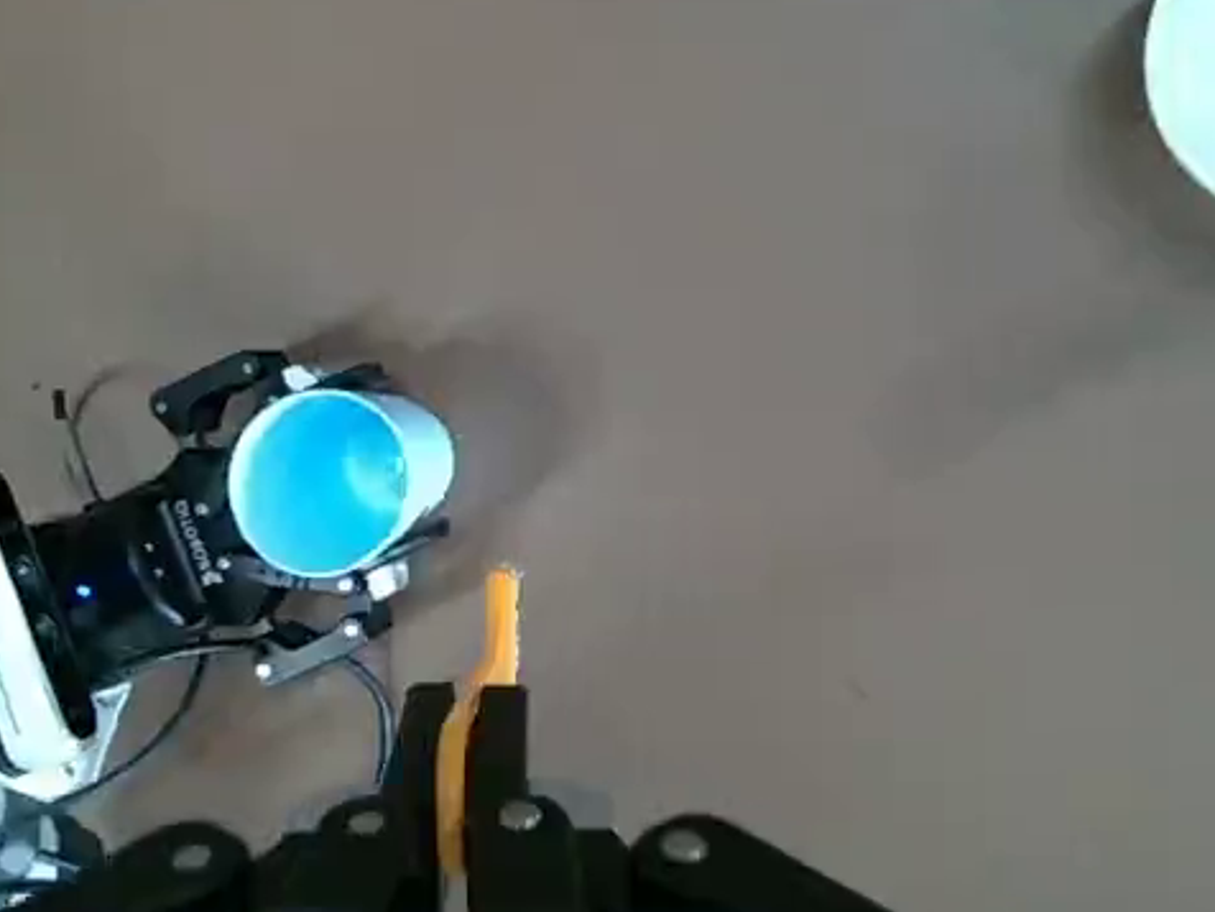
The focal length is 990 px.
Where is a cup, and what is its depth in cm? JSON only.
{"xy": [335, 471], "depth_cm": 40.9}
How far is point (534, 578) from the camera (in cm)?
45.9
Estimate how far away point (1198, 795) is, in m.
0.381
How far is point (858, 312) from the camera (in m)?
0.402
